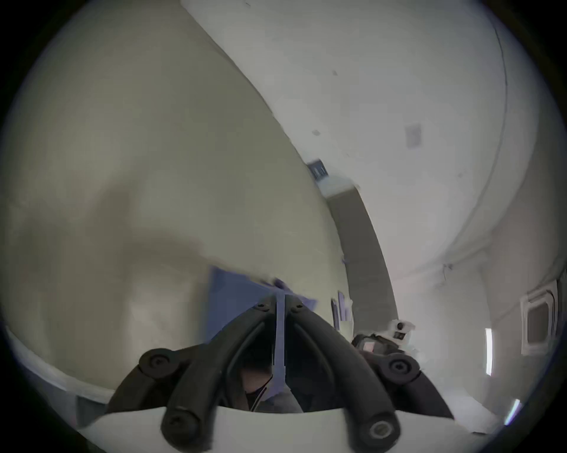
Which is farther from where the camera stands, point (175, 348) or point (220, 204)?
point (220, 204)

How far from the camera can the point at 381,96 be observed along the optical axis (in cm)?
76.4

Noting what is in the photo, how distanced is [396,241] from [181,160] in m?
2.83

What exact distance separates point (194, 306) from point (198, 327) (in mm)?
25

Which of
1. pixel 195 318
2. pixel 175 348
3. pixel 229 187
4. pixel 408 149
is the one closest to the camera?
pixel 175 348

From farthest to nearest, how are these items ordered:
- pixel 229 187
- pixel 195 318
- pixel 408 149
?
1. pixel 408 149
2. pixel 229 187
3. pixel 195 318

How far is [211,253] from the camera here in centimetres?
21.6

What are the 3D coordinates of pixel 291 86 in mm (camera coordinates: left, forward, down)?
(-48, 756, -828)

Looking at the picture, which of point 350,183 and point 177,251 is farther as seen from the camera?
point 350,183

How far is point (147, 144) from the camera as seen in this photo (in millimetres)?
154

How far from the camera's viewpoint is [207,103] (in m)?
0.30

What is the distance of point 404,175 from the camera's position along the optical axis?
1.29 m

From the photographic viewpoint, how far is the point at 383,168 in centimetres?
126.2

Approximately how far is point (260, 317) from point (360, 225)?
1228 mm

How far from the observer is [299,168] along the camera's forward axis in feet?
3.08

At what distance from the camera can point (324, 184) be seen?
1419mm

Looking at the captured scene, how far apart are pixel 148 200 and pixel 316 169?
4.233 ft

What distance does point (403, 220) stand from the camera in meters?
1.81

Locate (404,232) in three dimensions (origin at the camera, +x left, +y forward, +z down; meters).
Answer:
(-1.733, 2.015, 0.073)

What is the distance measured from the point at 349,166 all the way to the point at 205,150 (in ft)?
4.15

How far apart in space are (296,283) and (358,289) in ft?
2.31

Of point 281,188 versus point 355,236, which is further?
point 355,236

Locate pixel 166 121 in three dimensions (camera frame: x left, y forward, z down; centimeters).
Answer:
(18.5, 18.7, -16.8)
